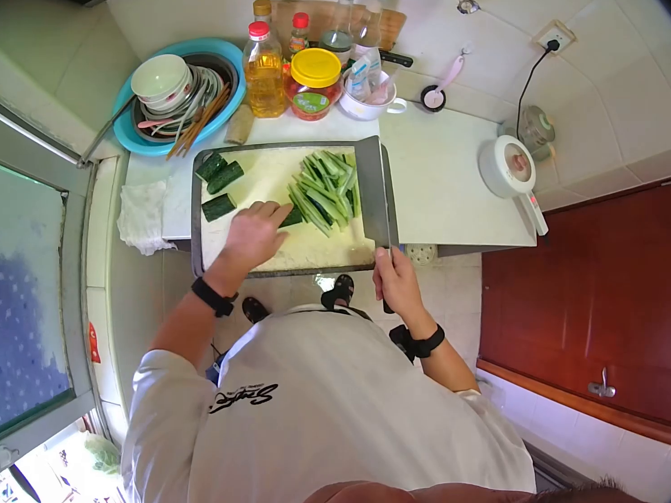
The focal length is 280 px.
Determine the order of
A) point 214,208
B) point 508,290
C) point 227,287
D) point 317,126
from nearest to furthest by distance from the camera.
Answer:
point 227,287 → point 214,208 → point 317,126 → point 508,290

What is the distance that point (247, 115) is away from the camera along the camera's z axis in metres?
0.539

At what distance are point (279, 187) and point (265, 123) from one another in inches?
6.27

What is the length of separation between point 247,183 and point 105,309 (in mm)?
445

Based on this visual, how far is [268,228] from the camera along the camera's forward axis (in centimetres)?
44.1

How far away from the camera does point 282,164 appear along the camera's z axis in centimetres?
55.4

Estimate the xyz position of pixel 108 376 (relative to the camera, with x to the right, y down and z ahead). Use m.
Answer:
(-0.546, 0.300, 0.445)

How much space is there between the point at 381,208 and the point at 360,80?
0.896ft

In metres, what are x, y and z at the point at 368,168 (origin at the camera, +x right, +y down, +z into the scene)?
(0.056, -0.139, 0.447)

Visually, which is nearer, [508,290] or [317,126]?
[317,126]

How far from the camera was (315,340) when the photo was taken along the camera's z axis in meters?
0.370

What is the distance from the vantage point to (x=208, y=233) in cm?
51.8

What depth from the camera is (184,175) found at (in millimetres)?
520

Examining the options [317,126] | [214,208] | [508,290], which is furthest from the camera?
[508,290]

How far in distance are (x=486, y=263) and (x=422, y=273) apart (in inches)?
19.33

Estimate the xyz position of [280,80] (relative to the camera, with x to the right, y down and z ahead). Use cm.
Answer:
(-10.4, -33.7, 45.9)

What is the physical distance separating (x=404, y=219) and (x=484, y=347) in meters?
1.167

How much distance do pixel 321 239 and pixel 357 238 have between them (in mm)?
74

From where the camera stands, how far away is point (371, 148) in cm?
42.6

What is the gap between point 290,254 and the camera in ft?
1.784

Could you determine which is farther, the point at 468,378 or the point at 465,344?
the point at 465,344

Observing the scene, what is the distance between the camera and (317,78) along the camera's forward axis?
0.441 metres

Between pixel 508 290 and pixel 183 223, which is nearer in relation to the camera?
pixel 183 223
